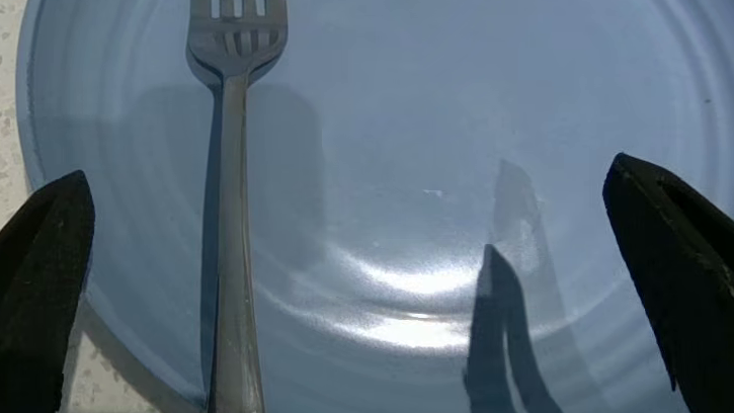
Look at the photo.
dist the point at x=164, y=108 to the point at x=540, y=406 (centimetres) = 11.6
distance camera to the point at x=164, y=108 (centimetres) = 16.6
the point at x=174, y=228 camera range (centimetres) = 15.4
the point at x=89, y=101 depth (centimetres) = 15.7
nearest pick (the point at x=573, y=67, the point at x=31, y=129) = point at x=31, y=129
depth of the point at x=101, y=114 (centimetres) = 15.8
